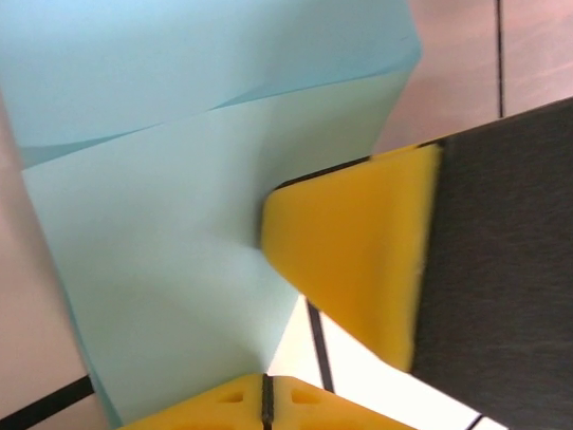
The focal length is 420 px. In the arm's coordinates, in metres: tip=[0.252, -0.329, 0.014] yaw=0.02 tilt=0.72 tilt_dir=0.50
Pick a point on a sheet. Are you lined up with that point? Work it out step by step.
Sheet: at (169, 253)
Going straight down, the gripper lands at: (254, 386)
Error right in the image ~ -0.020 m
Error up in the image ~ 0.034 m
Image right, in the arm's axes = (cos(yaw), sin(yaw)) = (cos(0.02), sin(0.02)) = (1.000, 0.020)
Image up, in the arm's axes = (-sin(yaw), cos(yaw)) = (-0.020, 1.000)
Move = error right * image right + error up * image up = -0.020 * (1.000, 0.020) + 0.034 * (-0.020, 1.000) = (-0.021, 0.034) m
Goal = tip + move = (0.252, -0.329) + (-0.021, 0.034) = (0.231, -0.295) m
Length of the move = sqrt((-0.021)**2 + 0.034**2) = 0.040 m
Lined up (within 0.02 m)? 0.040 >= 0.02, so no
